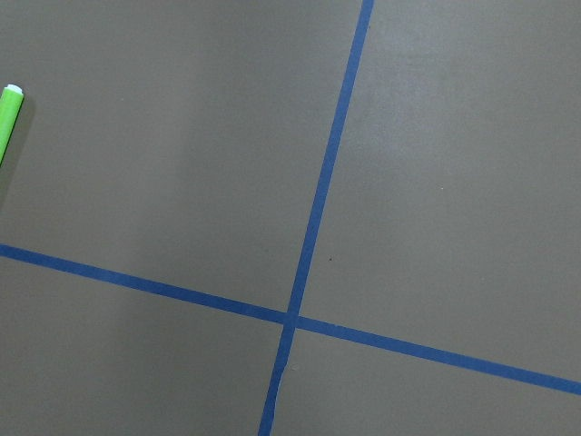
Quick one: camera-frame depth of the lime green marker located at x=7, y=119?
~36.4 cm.
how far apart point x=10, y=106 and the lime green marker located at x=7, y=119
~1.2 cm.
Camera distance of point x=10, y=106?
~36.5 cm.
